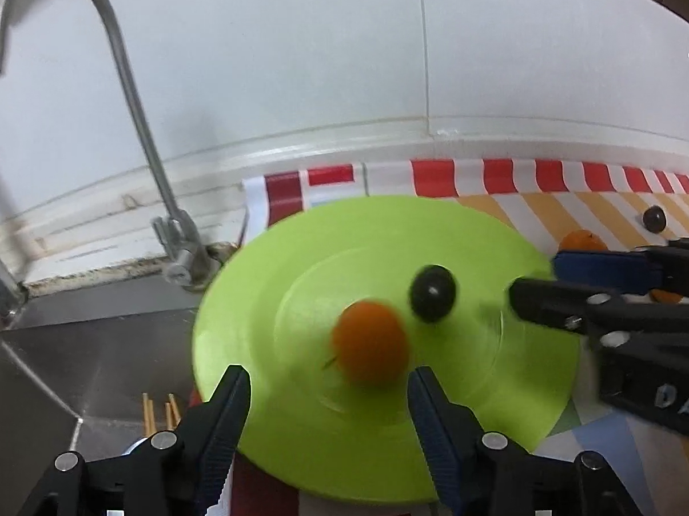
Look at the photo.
### Is the lime green plate seen at x=334, y=439 farther from the camera than the dark fruit seen at x=433, y=291, or is it the other way around?
1: the dark fruit 2: the lime green plate
1

### So how far is the lime green plate seen at x=334, y=439 from the dark fruit seen at x=433, y=291?
1: 2cm 2: 9cm 3: 4cm
2

